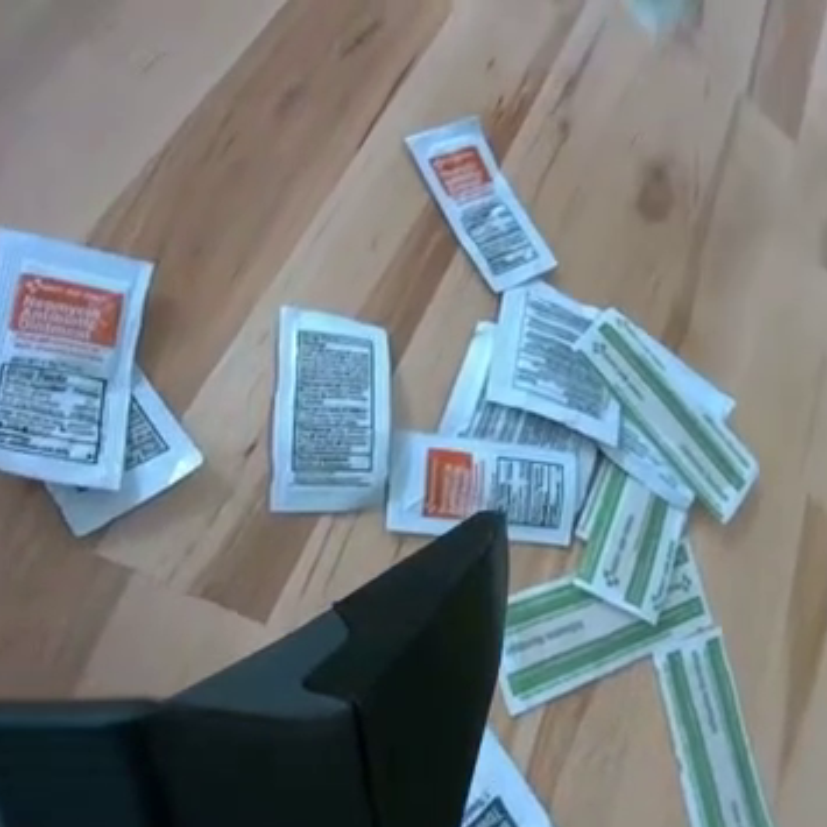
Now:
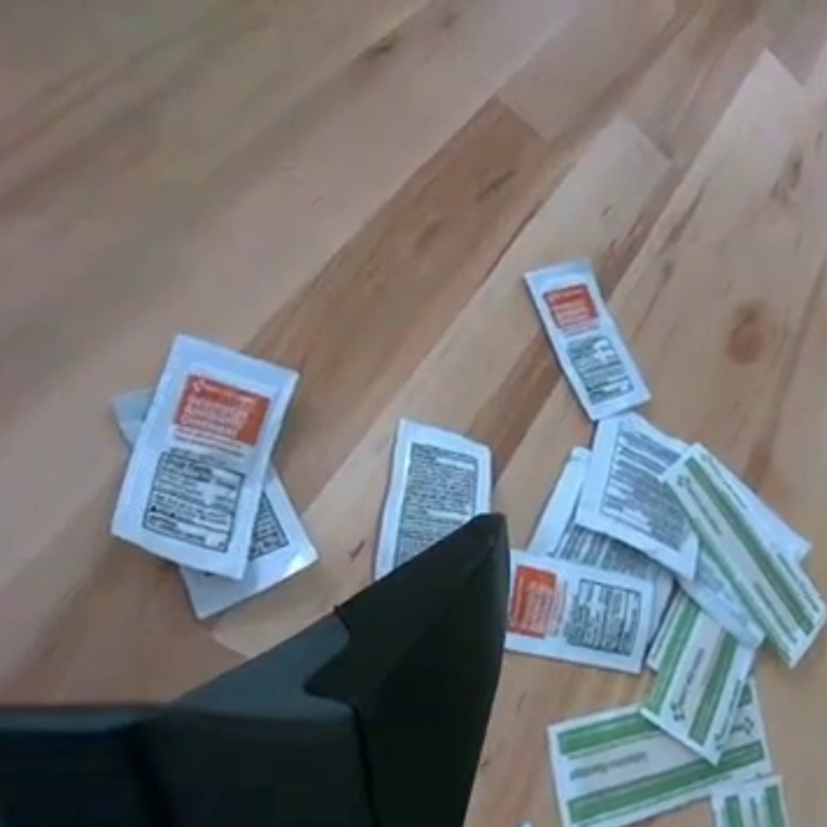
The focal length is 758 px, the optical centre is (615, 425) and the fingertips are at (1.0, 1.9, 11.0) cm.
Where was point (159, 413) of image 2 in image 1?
out of view
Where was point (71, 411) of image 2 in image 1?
out of view
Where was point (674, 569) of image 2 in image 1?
[596, 438]
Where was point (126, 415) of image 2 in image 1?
out of view
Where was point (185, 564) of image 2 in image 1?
[50, 481]
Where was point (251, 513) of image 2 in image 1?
[121, 420]
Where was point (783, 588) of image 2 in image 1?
[711, 447]
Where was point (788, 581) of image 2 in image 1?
[715, 440]
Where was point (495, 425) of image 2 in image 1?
[388, 304]
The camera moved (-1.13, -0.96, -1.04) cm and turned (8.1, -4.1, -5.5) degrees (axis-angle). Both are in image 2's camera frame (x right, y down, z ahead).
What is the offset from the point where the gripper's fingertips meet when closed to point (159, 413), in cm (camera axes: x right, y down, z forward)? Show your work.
Match in image 1: out of view, so can't triangulate
Depth ≈ 20.1 cm
Right of the camera = (x - centre x) * depth / focal length = (159 - 615) * 20.1 / 758 = -12.1 cm
Down from the camera = (y - centre y) * depth / focal length = (413 - 425) * 20.1 / 758 = -0.3 cm
From the fingertips = (right, down, depth) - fingertips = (-12.1, -0.3, 20.1) - (1.0, 1.9, 11.0) = (-13.1, -2.2, 9.1) cm
Between the fingers? no
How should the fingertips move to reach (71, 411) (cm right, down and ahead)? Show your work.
Match in image 1: out of view, so can't triangulate
Depth ≈ 19.4 cm
Right of the camera ≈ -14.1 cm
Down from the camera ≈ -0.4 cm
From the fingertips = (right, down, depth) - fingertips = (-14.1, -0.4, 19.4) - (1.0, 1.9, 11.0) = (-15.1, -2.3, 8.4) cm
Between the fingers? no
